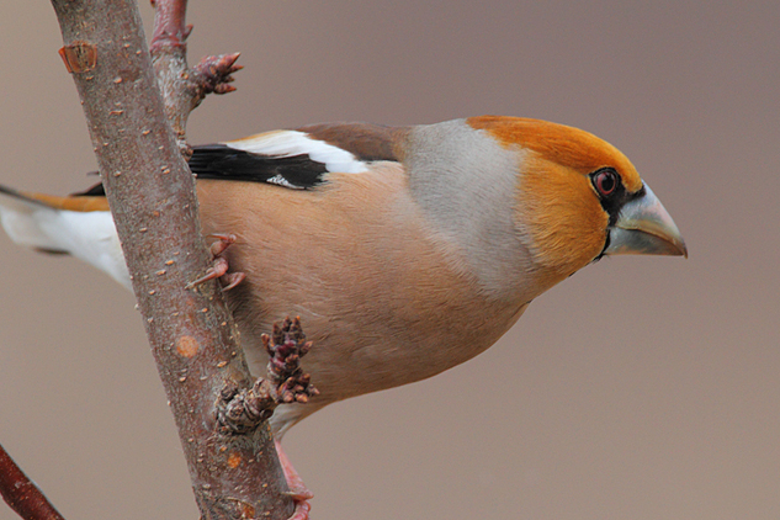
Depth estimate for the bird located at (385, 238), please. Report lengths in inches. roughly 10.2 in
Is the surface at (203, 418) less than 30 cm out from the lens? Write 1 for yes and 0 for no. 1
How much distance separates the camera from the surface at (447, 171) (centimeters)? roughly 27.0 cm
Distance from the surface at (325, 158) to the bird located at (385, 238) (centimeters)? roughly 2.8 cm
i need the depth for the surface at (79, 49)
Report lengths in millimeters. roughly 210 mm
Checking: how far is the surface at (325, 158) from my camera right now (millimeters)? roughly 273 mm
